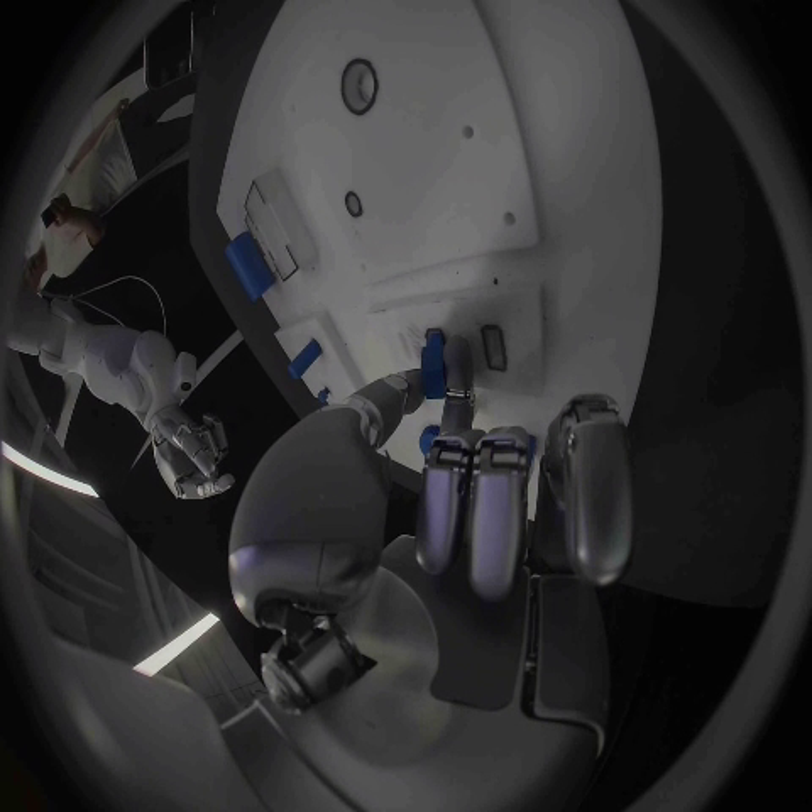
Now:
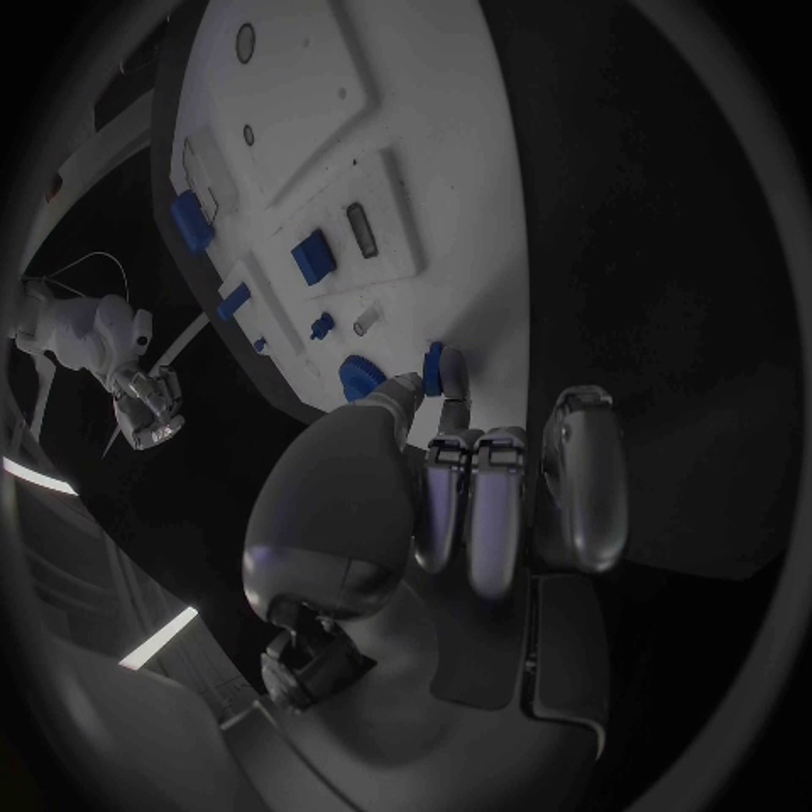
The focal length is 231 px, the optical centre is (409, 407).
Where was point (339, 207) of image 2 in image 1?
[473, 322]
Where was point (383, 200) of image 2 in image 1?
[527, 336]
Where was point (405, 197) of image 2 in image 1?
[543, 332]
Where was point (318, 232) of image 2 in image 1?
[440, 334]
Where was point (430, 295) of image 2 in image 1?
[541, 406]
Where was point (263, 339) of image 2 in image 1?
[326, 389]
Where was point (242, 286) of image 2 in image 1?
[313, 343]
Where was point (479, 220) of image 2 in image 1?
[603, 369]
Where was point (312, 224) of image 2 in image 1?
[431, 322]
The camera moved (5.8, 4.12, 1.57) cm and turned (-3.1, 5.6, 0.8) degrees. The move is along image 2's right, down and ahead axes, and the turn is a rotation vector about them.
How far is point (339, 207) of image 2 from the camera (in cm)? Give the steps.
Match in image 1: (473, 322)
Lens distortion: too large to triangulate
Estimated depth ≈ 10.0 cm
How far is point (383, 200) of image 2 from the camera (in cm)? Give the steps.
Match in image 1: (527, 336)
Lens distortion: too large to triangulate
Estimated depth ≈ 8.8 cm
